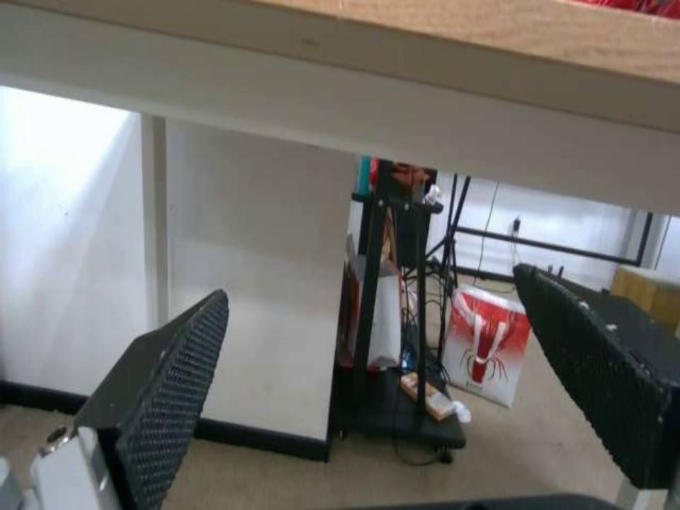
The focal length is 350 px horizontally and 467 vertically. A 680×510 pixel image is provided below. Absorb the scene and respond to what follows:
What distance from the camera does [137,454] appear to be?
0.068 m

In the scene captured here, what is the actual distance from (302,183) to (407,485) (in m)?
0.673

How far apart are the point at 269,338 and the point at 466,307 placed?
0.824 meters

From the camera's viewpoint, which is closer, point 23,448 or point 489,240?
point 23,448

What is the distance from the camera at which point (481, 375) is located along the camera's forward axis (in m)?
1.358

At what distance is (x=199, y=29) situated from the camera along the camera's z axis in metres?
0.207

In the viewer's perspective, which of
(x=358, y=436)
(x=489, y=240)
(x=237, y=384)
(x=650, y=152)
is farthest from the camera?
(x=489, y=240)

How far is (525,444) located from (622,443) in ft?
4.356

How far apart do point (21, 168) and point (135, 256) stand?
310 millimetres

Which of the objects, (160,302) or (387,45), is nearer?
(387,45)

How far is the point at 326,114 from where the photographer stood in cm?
24.9

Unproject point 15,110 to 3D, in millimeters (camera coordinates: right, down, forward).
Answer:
(-775, -273, 813)

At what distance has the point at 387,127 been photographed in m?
0.250

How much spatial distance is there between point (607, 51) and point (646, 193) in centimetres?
14.9

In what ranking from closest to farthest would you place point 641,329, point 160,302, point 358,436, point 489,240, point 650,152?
1. point 641,329
2. point 650,152
3. point 160,302
4. point 358,436
5. point 489,240

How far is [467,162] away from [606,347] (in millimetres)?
199

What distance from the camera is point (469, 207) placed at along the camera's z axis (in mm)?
2882

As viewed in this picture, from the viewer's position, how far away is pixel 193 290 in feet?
2.905

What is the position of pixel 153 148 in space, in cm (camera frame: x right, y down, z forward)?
(-38.8, -17.8, 71.1)

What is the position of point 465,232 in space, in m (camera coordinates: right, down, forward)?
(1.019, -0.179, 2.793)

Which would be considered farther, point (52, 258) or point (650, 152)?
point (52, 258)

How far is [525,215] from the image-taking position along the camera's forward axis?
2.897m

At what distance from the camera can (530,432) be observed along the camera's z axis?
124.1 centimetres
